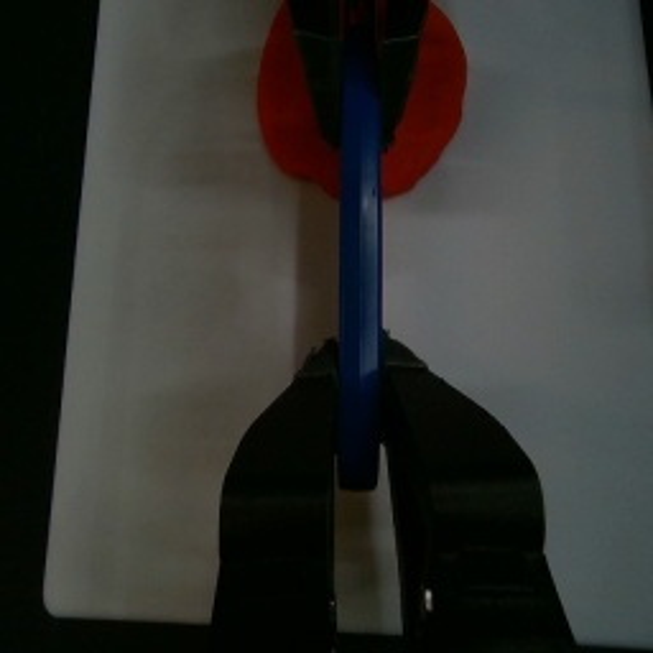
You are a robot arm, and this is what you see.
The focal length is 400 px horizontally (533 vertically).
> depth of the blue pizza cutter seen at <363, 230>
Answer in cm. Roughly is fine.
12 cm.
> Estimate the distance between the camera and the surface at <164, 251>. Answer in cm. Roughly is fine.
19 cm.
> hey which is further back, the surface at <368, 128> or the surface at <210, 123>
The surface at <210, 123>.
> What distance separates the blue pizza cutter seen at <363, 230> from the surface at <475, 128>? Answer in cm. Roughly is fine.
10 cm.
